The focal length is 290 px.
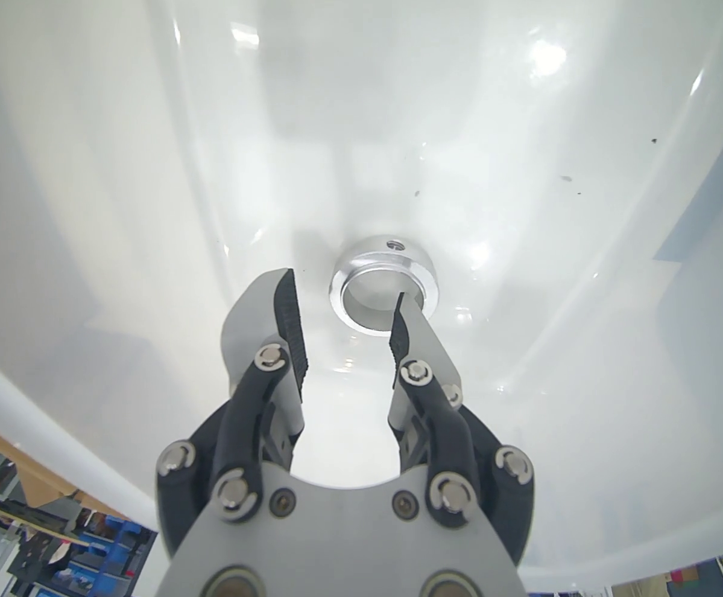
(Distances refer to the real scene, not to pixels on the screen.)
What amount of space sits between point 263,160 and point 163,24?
0.05 m

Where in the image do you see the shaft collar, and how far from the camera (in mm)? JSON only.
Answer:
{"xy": [384, 283], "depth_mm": 140}

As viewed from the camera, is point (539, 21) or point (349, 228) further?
point (349, 228)

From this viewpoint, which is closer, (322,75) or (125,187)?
(322,75)

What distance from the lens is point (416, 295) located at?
0.453 feet

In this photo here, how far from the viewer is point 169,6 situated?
0.08 meters

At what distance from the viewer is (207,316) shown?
0.560 ft

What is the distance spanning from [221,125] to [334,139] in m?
0.04

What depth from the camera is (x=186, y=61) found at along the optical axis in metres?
0.09

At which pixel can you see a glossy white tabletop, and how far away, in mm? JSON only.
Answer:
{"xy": [481, 99], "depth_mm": 94}

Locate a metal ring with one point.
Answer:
[384, 248]

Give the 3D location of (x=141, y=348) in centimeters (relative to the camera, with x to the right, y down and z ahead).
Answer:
(-15.6, 3.6, 19.0)

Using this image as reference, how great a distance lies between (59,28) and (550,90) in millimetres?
173

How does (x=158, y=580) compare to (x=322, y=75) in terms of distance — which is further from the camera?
(x=158, y=580)

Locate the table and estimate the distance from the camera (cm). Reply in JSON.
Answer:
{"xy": [389, 99], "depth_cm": 9.7}

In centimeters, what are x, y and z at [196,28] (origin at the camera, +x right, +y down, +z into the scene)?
(-5.4, -8.9, 8.6)

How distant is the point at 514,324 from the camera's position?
0.503ft

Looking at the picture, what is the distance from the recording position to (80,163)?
0.12 m

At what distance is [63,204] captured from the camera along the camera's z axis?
12.9 cm

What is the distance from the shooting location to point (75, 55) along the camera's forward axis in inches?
3.54

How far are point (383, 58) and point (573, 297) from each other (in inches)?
5.12
